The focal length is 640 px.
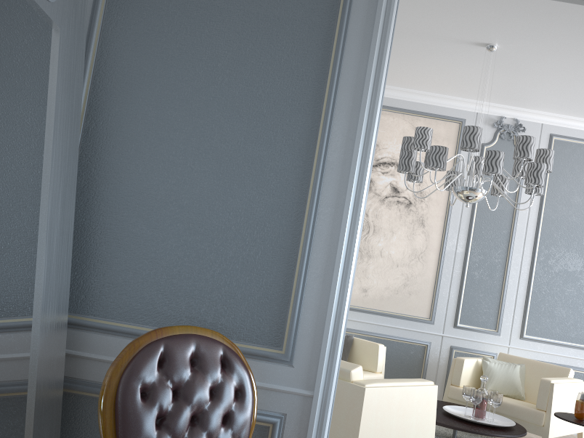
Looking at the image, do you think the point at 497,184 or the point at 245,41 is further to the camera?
the point at 497,184

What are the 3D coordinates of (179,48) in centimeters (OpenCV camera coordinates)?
(-36, -55, 207)

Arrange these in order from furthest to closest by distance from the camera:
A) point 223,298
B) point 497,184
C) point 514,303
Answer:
point 514,303 → point 497,184 → point 223,298

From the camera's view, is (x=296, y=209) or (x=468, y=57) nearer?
(x=296, y=209)

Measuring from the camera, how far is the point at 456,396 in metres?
4.94

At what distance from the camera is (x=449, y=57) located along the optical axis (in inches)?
188

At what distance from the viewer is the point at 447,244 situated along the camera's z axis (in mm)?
5724

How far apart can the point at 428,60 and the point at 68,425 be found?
12.8 ft

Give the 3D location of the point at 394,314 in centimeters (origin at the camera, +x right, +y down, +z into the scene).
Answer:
(89, 84, 566)

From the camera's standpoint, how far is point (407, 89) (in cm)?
573

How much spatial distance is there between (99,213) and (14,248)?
19.9 inches

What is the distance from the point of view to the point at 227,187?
2.04 metres

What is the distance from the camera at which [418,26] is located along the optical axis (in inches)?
170

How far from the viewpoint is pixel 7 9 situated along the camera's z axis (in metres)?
1.43

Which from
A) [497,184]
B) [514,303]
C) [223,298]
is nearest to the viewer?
[223,298]

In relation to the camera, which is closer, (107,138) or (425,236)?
(107,138)

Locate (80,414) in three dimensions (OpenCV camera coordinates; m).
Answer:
(-0.66, 0.61, 1.98)

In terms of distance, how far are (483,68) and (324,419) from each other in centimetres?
364

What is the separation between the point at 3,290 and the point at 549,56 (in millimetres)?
4059

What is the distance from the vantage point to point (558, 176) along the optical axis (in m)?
5.80

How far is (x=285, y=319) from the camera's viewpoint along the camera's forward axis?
2026 millimetres

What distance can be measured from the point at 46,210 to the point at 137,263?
0.39m

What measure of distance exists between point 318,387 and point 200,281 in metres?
0.49
